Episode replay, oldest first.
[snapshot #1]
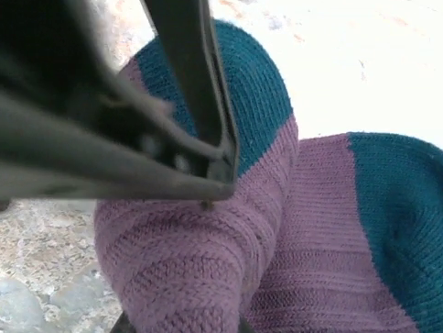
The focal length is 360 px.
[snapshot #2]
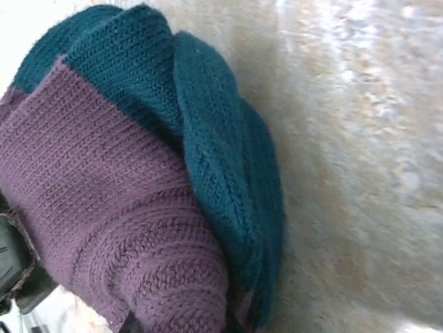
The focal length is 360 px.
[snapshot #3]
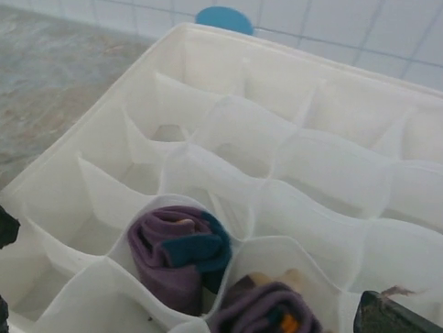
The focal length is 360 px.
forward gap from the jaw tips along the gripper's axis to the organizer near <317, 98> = 28.7 cm.
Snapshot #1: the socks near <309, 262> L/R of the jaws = Right.
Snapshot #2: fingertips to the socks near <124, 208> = 3.3 cm.
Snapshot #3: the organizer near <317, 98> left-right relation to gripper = Right.
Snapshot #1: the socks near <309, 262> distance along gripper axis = 2.3 cm.
